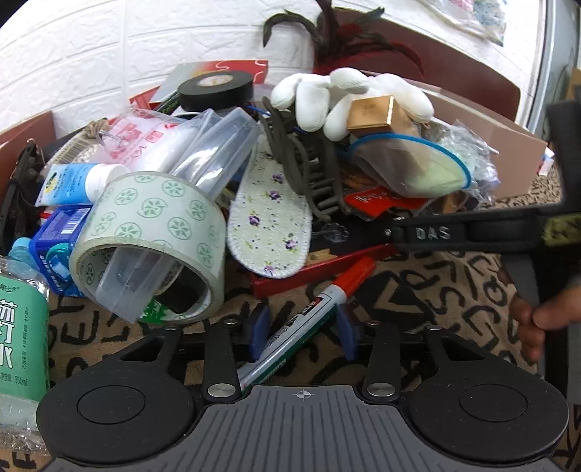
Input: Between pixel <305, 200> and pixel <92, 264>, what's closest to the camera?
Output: pixel <92, 264>
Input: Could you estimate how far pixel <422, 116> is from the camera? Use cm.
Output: 17.3 cm
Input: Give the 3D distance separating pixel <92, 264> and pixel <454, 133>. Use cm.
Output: 27.0 cm
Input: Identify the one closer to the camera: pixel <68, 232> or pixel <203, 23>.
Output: pixel <68, 232>
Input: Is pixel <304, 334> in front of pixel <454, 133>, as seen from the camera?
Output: yes
